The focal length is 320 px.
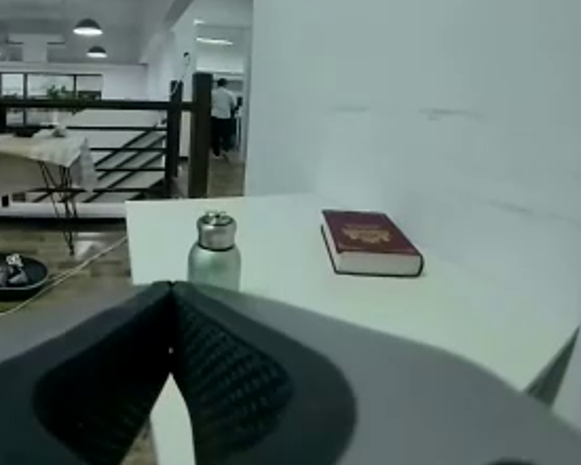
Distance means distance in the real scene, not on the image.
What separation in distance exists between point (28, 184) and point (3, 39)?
14.685 feet

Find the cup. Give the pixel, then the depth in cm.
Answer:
[216,250], 42.5 cm

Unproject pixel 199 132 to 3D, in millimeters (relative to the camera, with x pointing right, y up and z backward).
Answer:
(-737, 825, -2523)

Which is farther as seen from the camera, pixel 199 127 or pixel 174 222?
pixel 199 127

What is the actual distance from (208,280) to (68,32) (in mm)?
5901

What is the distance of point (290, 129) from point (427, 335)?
0.903 metres

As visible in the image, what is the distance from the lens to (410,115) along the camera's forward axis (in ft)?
2.435

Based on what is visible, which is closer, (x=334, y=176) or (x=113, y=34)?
(x=334, y=176)

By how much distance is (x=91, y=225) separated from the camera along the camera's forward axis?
2.323m

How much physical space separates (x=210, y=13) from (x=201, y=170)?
131.12 inches

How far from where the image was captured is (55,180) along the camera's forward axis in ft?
5.749

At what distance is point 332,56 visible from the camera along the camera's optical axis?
36.10 inches

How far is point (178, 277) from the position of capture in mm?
532

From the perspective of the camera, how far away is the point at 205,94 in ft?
7.921

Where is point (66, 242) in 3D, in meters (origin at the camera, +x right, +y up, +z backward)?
(-1.588, -0.167, -2.002)

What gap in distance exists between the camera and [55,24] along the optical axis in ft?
11.666

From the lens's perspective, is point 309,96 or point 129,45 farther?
point 129,45

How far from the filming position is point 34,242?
6.136ft
